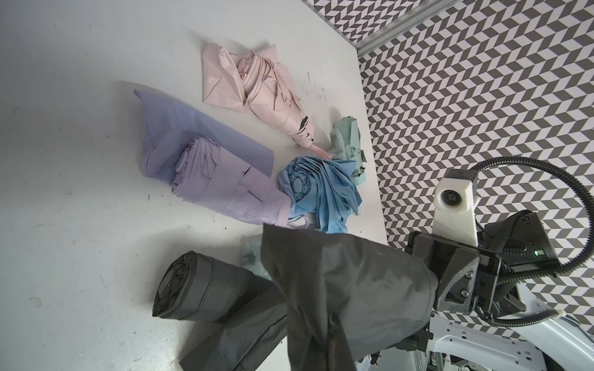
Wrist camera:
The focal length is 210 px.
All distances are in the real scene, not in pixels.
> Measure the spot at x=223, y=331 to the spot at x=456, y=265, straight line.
It comes to 0.254 m.
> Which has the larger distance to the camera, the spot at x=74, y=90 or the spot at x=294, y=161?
The spot at x=294, y=161 lies farther out.
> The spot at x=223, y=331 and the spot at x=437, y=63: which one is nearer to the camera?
The spot at x=223, y=331 is closer to the camera.
